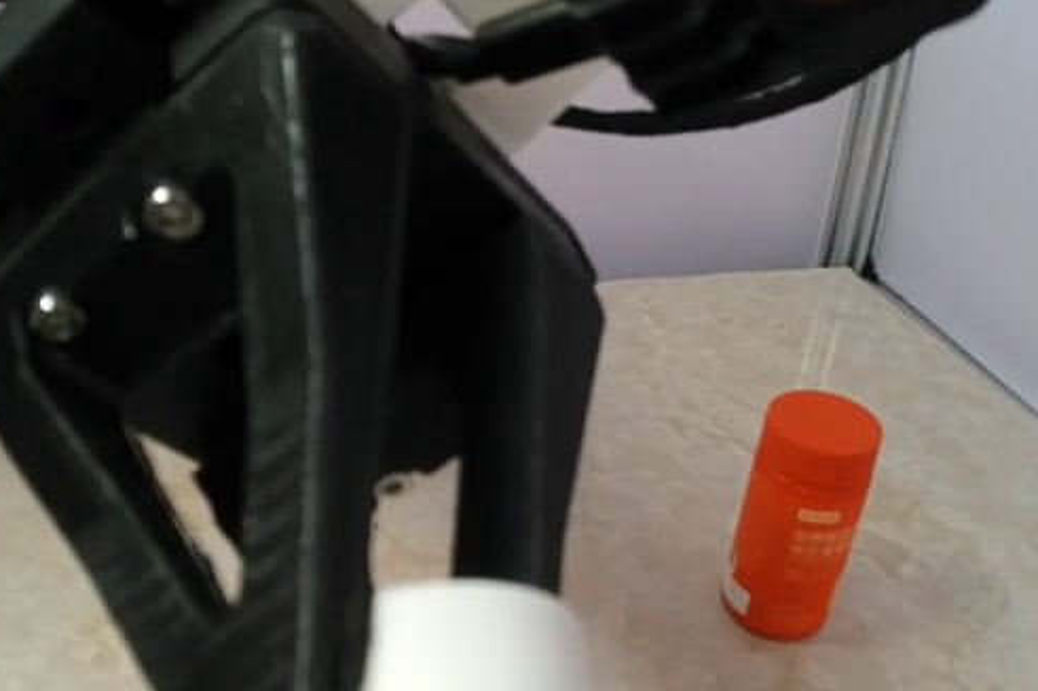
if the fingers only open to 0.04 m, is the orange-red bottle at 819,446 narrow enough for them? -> no
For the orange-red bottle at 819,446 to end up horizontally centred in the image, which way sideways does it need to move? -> left
